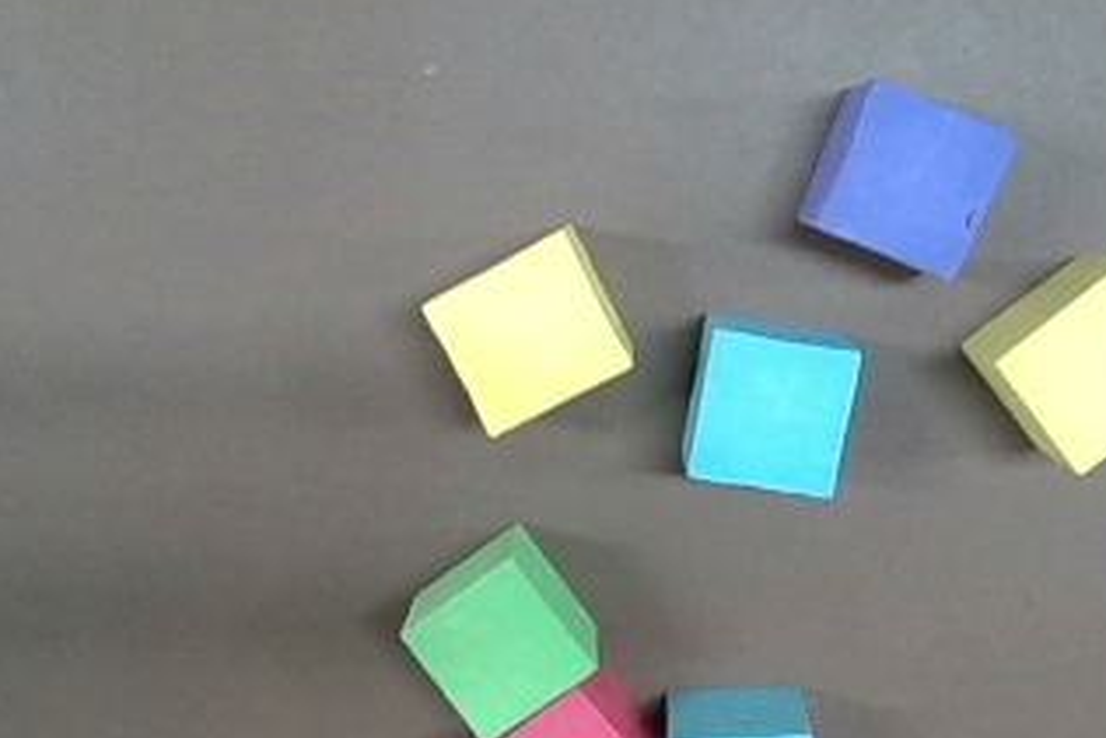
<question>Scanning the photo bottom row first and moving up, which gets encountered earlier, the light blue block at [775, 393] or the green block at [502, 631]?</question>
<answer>the green block</answer>
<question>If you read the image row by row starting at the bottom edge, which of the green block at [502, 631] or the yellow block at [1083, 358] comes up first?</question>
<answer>the green block</answer>
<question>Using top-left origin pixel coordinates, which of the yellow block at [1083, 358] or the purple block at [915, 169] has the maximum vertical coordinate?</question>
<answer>the yellow block</answer>
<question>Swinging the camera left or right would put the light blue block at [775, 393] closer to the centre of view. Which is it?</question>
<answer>right</answer>
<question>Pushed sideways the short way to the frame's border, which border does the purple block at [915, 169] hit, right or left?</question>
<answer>right</answer>
